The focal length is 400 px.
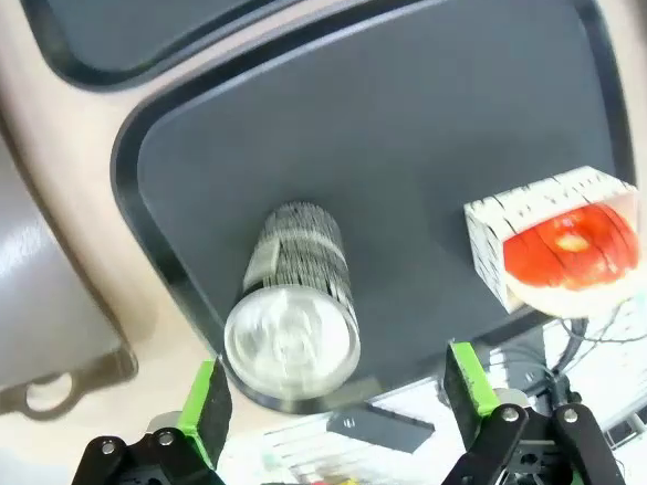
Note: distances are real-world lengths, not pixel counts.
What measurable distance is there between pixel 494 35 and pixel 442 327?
0.211 m

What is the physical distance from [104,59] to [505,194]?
275 mm

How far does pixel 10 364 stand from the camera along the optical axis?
297 millimetres

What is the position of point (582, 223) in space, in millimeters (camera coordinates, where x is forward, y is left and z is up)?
(206, -155, 13)

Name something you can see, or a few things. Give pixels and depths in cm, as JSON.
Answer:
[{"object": "can", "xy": [293, 303], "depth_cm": 14.5}]

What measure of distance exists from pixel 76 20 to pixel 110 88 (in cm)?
5.7

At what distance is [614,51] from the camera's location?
206 mm

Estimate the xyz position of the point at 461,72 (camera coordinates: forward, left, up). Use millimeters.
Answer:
(218, -84, 104)

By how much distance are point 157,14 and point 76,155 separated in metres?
0.107

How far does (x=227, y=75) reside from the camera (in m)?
0.215

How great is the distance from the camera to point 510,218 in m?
0.222

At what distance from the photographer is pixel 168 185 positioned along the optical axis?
0.239 m

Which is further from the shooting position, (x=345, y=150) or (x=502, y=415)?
(x=345, y=150)

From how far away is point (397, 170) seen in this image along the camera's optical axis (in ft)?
0.796

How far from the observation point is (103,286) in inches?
10.57

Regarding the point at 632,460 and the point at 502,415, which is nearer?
the point at 502,415

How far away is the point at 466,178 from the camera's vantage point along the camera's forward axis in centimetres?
24.6

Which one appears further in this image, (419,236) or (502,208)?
(419,236)
